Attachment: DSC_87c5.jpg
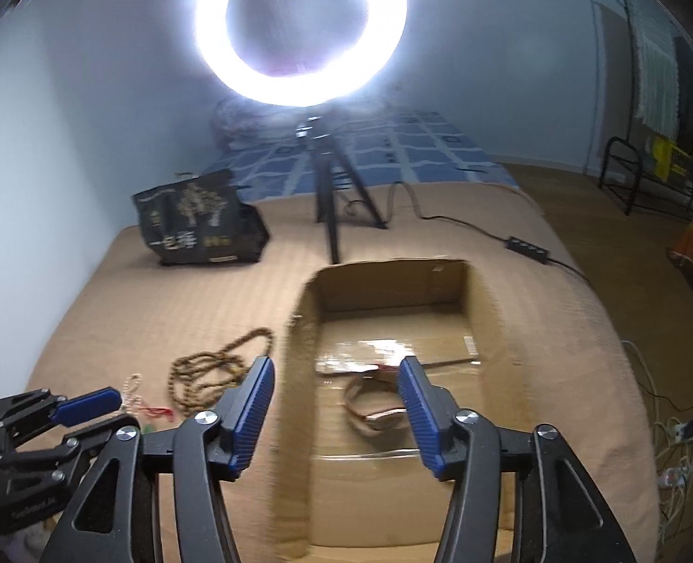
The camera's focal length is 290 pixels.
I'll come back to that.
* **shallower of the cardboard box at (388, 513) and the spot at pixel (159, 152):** the cardboard box at (388, 513)
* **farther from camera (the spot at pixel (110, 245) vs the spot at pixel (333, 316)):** the spot at pixel (110, 245)
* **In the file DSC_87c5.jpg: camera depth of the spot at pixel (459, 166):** 644 mm
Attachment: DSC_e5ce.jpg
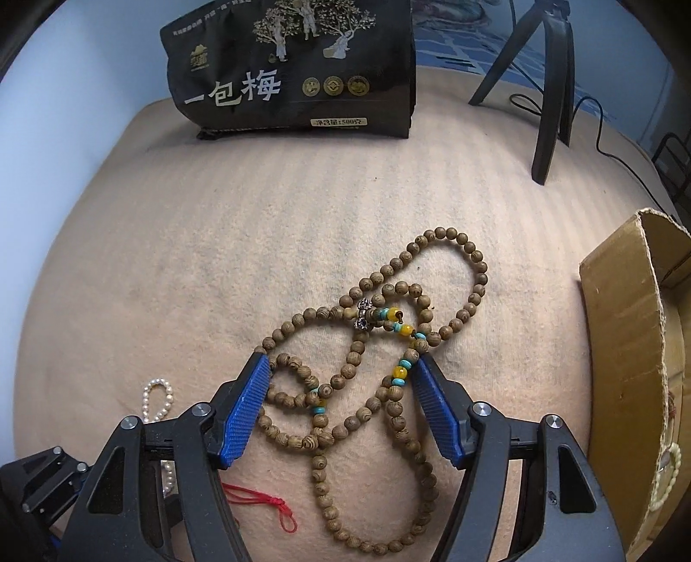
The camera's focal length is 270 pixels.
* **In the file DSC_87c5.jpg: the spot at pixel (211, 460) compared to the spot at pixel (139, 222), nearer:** the spot at pixel (211, 460)
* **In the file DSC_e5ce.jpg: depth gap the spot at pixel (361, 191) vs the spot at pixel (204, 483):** 118 mm
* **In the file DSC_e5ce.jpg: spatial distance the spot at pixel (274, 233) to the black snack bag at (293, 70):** 137 mm
